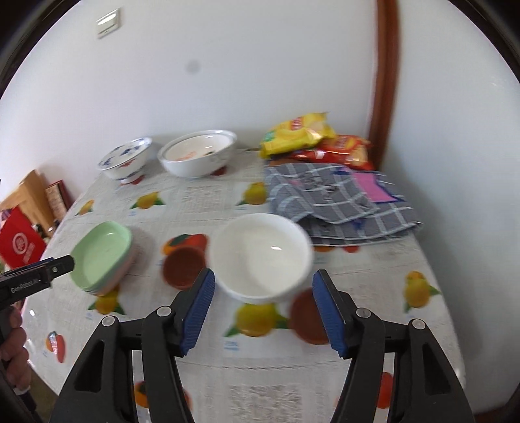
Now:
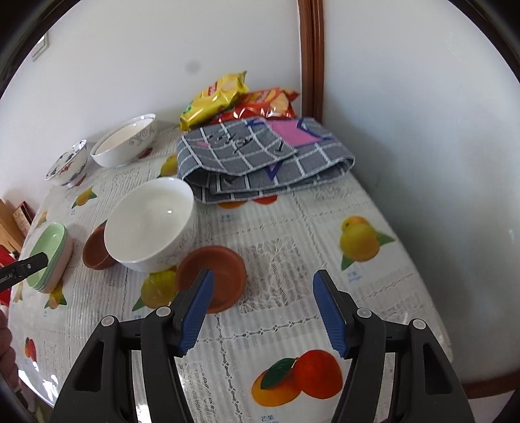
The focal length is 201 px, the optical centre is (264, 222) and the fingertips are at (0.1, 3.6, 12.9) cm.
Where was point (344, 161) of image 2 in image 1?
[415, 225]
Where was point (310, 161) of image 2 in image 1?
[389, 220]
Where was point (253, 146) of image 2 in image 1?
[340, 195]
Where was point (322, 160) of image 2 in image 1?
[398, 221]
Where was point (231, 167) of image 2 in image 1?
[324, 213]
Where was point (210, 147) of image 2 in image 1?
[302, 188]
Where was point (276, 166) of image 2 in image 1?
[361, 219]
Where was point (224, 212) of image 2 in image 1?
[318, 255]
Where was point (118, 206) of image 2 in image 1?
[221, 231]
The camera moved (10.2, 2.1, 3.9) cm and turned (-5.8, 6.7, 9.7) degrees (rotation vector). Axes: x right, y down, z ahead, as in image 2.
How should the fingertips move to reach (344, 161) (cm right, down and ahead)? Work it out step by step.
Match in image 1: (415, 225)
Lens distortion: too large to triangulate
Depth by eye ≈ 25.2 cm
Right of the camera ≈ 11.1 cm
Down from the camera ≈ -8.3 cm
From the fingertips = (right, down, depth) − fingertips = (11.1, -8.3, 25.2) − (0.1, 3.6, 12.9) = (11.0, -11.9, 12.3) cm
Would the fingertips close on that exact spot? no
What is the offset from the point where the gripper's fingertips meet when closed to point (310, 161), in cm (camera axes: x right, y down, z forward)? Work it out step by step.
Match in image 1: (389, 220)
Lens distortion: too large to triangulate
Depth by eye ≈ 27.1 cm
Right of the camera ≈ 6.5 cm
Down from the camera ≈ -8.5 cm
From the fingertips = (right, down, depth) − fingertips = (6.5, -8.5, 27.1) − (0.1, 3.6, 12.9) = (6.4, -12.1, 14.2) cm
Would the fingertips close on that exact spot? no
